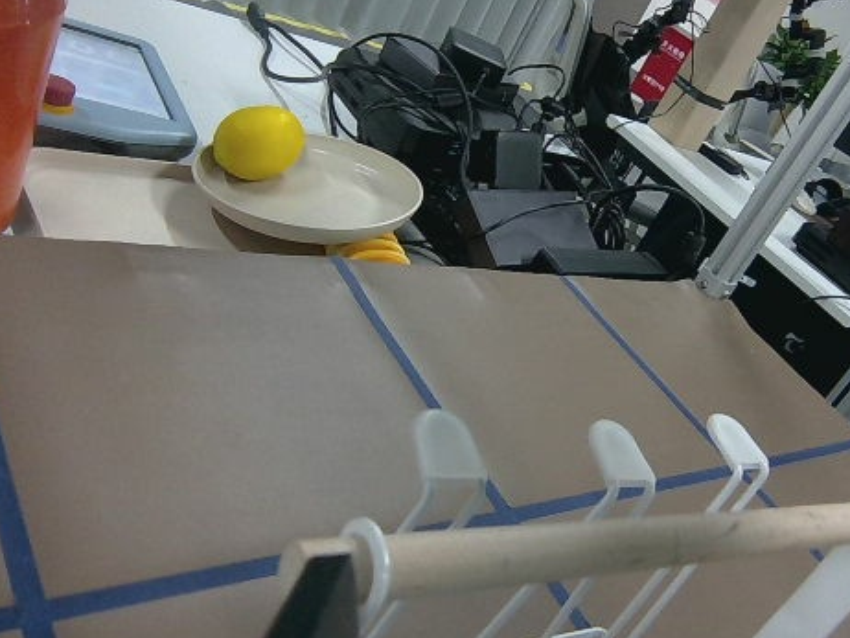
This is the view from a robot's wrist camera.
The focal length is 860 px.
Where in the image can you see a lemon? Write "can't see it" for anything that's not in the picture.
(260, 140)

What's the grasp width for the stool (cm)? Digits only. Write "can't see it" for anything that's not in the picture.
can't see it

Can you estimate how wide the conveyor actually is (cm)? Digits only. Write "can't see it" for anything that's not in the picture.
can't see it

